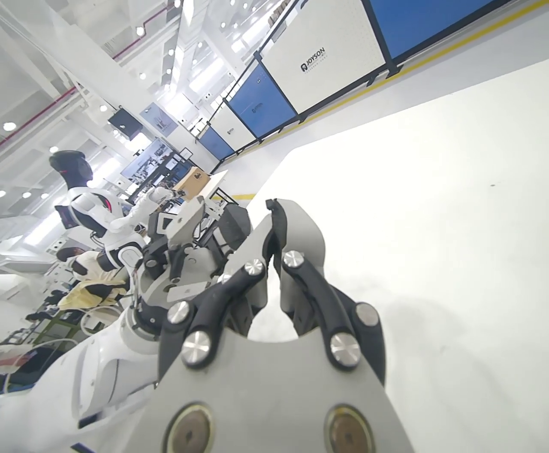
The range from the camera to the spot at pixel [70, 82] is 133.2 inches.
The range from the camera to the spot at pixel [250, 84] is 118.6 inches.
The range from the camera to the spot at pixel [514, 309] is 5.9 inches.
The range from the camera to the spot at pixel [374, 64] is 82.6 inches.
The range from the camera to the spot at pixel [217, 315] is 2.6 inches.
The range from the camera to the spot at pixel [443, 396] is 5.7 inches.
Straight-line distance, the spot at pixel [217, 315] to the spot at pixel [250, 84]: 143.2 inches.
